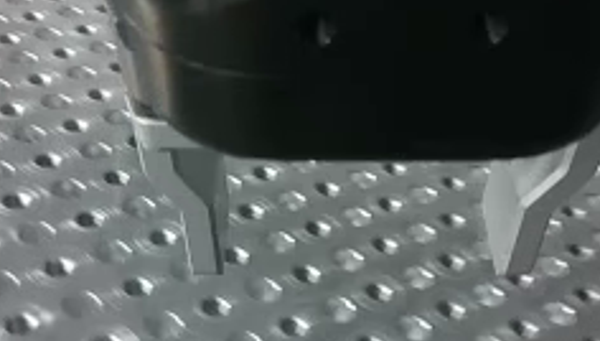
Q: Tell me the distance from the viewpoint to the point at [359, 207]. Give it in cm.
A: 23.2
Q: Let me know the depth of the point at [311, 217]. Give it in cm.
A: 22.4
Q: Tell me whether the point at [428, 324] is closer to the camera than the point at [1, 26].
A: Yes.
